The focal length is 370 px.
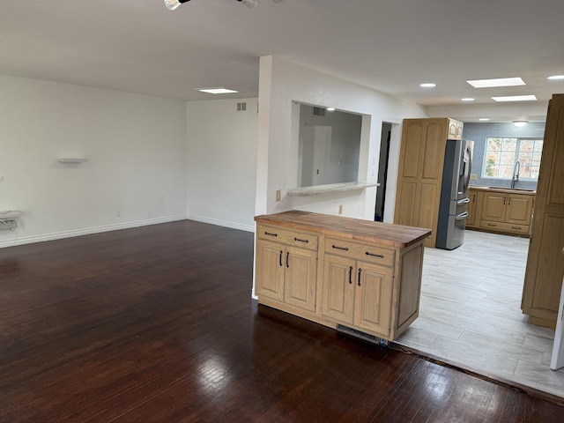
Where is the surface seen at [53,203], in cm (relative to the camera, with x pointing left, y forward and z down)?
(363, 595, -13)

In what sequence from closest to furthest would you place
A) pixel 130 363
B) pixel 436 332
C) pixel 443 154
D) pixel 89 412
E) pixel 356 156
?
pixel 89 412 → pixel 130 363 → pixel 436 332 → pixel 443 154 → pixel 356 156

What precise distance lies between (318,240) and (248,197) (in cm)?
392

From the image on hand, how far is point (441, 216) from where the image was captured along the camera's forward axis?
6.10m

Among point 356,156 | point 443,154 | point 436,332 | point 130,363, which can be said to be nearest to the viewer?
point 130,363

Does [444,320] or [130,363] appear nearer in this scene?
[130,363]

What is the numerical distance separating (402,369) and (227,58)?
10.7 feet

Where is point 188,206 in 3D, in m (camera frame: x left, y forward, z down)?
(2.04, 8.12, -0.11)

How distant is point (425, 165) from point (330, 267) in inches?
148

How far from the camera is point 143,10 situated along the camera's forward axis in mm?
2471

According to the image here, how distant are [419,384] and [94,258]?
173 inches

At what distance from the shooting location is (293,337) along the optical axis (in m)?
3.16

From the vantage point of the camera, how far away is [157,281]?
14.3ft

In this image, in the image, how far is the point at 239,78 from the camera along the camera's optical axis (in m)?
4.94

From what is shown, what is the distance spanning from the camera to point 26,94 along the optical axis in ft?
18.0

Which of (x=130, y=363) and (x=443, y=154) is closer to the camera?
(x=130, y=363)

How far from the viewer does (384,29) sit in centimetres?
269

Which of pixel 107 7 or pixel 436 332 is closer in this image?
pixel 107 7

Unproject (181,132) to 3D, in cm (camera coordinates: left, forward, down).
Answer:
(208, 772, -163)

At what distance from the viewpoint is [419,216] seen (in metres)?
6.31

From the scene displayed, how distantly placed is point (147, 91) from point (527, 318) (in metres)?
6.28

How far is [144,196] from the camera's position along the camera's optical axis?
23.8 feet

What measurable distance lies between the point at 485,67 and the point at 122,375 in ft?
13.9
